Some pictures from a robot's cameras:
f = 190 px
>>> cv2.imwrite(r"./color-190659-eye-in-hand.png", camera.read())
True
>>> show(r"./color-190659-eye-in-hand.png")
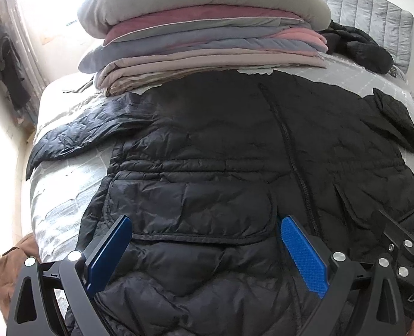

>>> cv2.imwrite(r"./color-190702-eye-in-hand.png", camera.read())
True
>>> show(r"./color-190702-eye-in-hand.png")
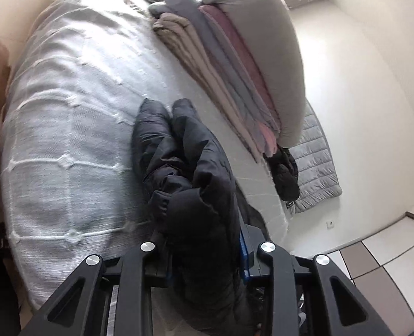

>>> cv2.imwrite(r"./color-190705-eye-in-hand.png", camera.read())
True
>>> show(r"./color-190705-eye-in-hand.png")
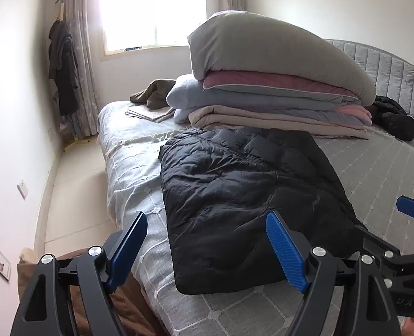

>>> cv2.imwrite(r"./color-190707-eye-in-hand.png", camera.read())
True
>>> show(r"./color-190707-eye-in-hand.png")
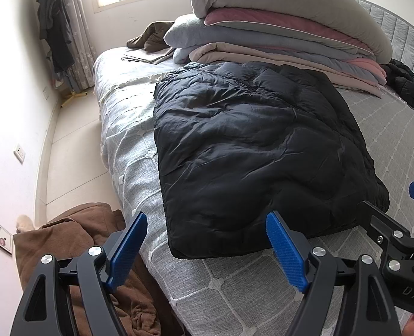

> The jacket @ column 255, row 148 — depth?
Approximately 16.8 centimetres
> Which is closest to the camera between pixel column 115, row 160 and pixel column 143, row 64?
Pixel column 115, row 160
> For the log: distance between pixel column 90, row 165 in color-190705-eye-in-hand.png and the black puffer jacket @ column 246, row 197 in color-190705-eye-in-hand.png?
Approximately 154.3 centimetres
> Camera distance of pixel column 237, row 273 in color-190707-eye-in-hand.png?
Approximately 17.9 centimetres
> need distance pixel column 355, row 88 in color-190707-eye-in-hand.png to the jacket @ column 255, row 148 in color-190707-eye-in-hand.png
Approximately 74.9 centimetres
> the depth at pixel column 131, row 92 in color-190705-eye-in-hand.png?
Approximately 201.4 centimetres
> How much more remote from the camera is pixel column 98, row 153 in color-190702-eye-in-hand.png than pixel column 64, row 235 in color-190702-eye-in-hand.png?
Approximately 6.5 centimetres
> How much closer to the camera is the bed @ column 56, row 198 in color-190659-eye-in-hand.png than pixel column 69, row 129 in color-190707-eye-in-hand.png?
93.0 centimetres
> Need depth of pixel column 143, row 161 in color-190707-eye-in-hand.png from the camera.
Approximately 28.0 centimetres
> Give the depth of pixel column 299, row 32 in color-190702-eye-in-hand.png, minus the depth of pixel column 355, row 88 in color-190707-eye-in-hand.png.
136.8 centimetres
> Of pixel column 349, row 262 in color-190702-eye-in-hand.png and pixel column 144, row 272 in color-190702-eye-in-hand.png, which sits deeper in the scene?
Pixel column 349, row 262 in color-190702-eye-in-hand.png
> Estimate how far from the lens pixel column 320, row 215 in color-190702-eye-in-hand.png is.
Approximately 189.1 centimetres
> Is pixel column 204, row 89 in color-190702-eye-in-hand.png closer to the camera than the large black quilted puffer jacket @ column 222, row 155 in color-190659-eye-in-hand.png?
No
